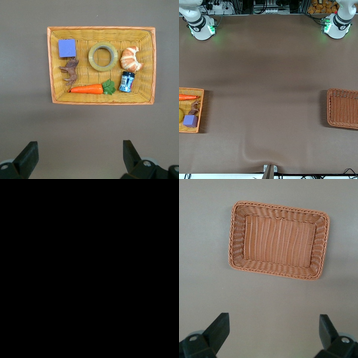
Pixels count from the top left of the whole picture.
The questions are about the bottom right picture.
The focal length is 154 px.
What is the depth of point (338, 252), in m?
0.60
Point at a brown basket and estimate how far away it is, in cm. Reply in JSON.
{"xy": [237, 235], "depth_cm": 57.2}
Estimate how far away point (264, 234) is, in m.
0.60
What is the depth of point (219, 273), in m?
0.64
